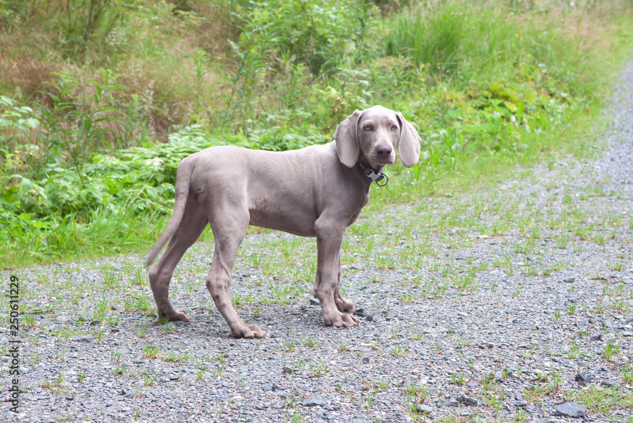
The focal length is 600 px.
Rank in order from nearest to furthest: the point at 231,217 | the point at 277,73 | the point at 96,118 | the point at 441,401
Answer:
the point at 441,401
the point at 231,217
the point at 96,118
the point at 277,73

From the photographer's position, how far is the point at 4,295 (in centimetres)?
453

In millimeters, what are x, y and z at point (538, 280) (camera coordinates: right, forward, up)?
(1874, 5039, -581)

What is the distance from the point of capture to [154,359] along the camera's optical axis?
3475mm

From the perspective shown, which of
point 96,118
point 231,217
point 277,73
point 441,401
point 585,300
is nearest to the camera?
point 441,401

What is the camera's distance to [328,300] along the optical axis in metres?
4.14

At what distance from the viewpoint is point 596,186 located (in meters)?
8.12

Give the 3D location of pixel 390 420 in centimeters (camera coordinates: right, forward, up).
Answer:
(35, 288, -100)

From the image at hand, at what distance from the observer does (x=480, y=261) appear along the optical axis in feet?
18.4

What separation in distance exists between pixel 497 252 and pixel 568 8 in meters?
13.7

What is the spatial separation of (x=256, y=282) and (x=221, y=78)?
619cm

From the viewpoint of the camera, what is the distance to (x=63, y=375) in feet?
10.6

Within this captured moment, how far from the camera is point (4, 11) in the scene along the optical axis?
9484 mm

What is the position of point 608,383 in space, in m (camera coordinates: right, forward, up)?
(1.58, 3.23, -0.93)

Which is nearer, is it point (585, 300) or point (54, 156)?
point (585, 300)

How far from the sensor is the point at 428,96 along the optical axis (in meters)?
10.5

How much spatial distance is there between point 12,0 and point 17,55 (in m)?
1.51

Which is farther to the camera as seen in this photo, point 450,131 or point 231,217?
point 450,131

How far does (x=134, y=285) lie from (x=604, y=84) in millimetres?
12597

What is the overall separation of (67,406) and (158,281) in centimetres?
121

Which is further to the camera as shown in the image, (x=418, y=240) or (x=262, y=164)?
(x=418, y=240)

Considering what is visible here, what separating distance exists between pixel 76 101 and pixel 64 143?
6.25 ft

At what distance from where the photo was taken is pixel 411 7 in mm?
13344
